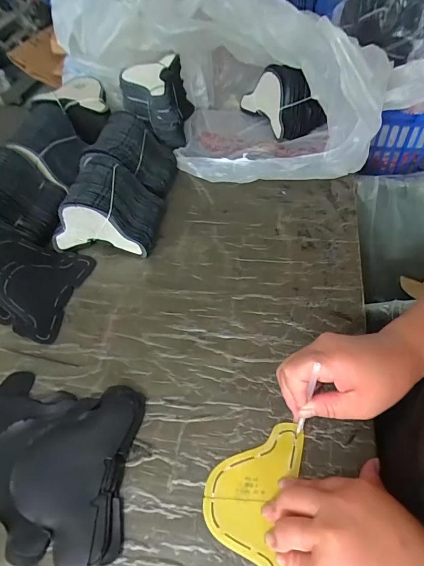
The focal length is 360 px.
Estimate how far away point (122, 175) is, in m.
0.50
